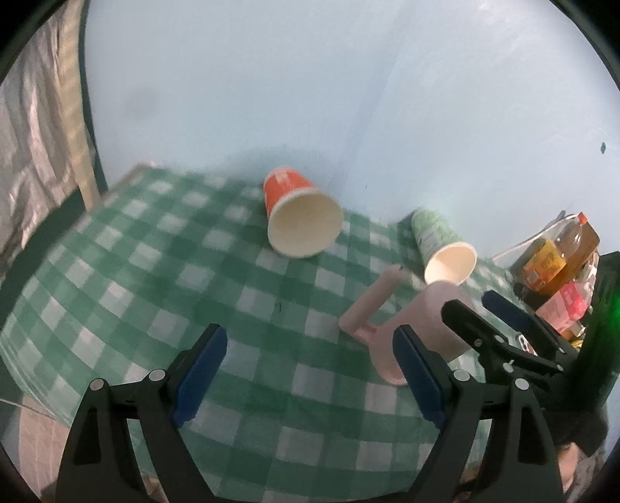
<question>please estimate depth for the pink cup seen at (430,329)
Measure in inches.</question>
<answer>6.1 in</answer>
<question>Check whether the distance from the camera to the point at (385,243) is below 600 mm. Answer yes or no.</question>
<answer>yes</answer>
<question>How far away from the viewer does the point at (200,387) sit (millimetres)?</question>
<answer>76 mm</answer>
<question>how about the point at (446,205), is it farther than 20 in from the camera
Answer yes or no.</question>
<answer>no</answer>
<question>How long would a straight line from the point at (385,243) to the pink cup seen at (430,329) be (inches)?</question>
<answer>8.8 in</answer>
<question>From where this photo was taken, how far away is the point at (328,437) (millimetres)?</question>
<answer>161 mm</answer>
